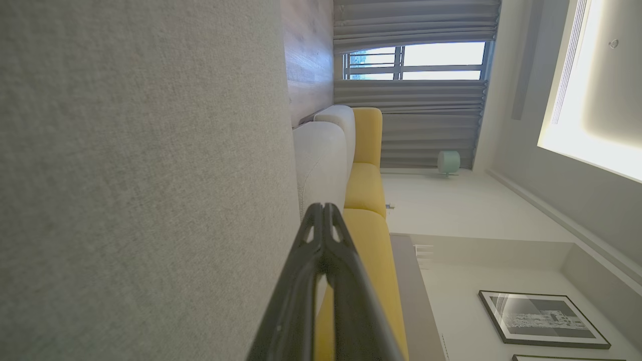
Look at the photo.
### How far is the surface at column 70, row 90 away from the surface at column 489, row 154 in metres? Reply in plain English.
They're about 4.14 meters apart.

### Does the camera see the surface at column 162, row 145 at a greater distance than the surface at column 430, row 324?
Nope

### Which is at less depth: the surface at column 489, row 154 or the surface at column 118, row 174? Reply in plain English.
the surface at column 118, row 174

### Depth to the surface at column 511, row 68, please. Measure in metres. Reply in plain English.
Estimated at 2.97 meters.

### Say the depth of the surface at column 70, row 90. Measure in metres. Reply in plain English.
That's 0.09 meters.

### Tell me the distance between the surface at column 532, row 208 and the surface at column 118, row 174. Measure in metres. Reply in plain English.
Around 3.17 meters.

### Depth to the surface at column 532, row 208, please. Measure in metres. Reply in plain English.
Close to 2.37 meters.

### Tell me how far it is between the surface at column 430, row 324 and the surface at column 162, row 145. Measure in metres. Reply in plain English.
Close to 1.45 meters.

